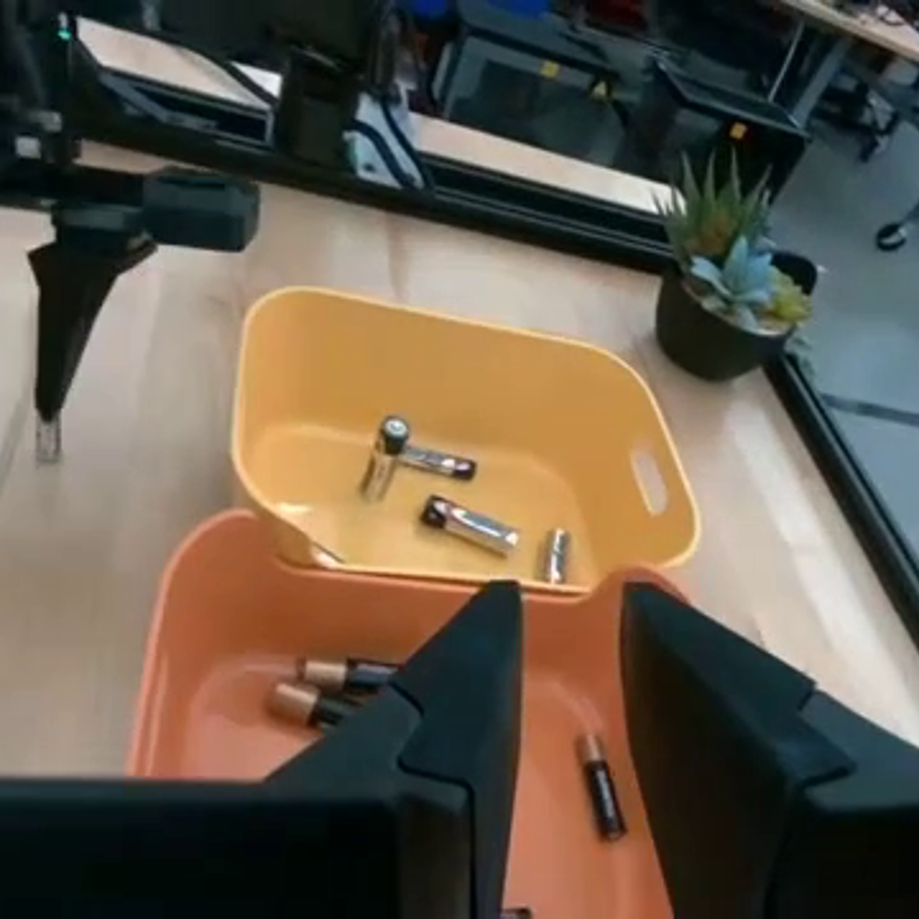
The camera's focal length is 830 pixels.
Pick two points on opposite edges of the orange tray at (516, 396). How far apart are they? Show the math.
Actual span ≈ 21.1 cm
Edge pixels: (237, 418), (683, 473)
Span in the image = √((683 - 237)² + (473 - 418)²) = 449 px
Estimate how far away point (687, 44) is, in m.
2.99
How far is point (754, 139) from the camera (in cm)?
227.4
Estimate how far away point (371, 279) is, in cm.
54.2
